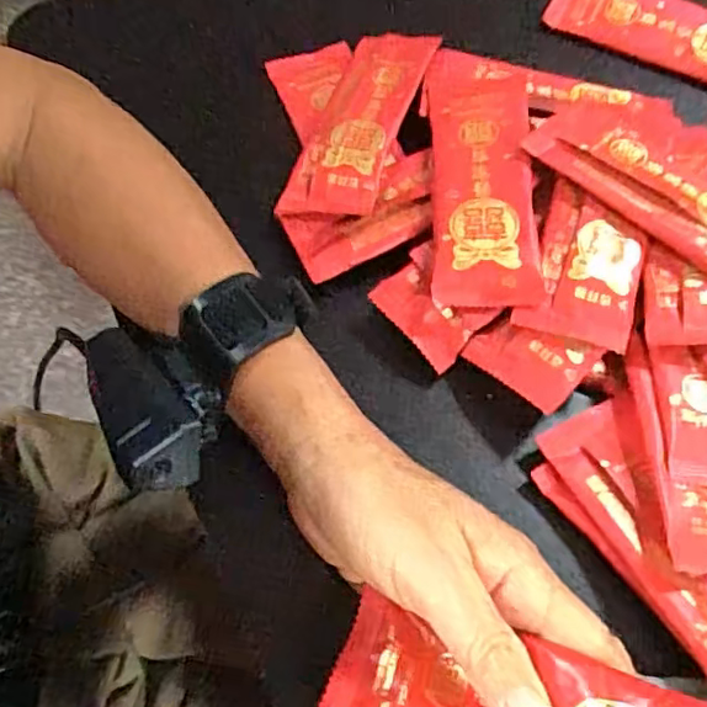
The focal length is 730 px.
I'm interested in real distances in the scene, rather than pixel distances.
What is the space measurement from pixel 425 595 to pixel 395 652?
40 mm

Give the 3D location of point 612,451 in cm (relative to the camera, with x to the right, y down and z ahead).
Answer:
(10.9, 4.1, 30.8)

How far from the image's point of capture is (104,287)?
0.33 metres

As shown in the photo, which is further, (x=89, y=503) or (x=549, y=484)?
(x=89, y=503)

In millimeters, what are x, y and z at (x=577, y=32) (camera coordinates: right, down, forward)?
(131, -189, 432)

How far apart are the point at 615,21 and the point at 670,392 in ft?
0.81

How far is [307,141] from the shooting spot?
15.12 inches

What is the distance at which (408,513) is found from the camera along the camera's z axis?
246mm

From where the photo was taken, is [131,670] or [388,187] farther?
[131,670]

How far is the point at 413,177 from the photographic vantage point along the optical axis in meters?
0.36

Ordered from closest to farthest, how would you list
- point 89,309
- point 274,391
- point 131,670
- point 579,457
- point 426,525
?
point 426,525, point 274,391, point 579,457, point 131,670, point 89,309

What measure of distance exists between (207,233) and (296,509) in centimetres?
12.1

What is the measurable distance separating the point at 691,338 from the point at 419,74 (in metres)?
0.20

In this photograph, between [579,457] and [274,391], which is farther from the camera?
[579,457]

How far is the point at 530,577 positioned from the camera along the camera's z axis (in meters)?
0.24

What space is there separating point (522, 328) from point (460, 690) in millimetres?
148

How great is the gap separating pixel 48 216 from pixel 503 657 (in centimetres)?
25.9

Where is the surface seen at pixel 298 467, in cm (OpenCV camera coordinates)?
(-2.0, 4.2, 26.9)

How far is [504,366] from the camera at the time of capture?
31.9cm

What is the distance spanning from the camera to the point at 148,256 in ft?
1.02

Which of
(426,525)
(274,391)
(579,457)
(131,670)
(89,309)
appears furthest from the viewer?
(89,309)

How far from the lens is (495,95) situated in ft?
1.23

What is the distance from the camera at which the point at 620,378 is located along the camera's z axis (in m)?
0.33
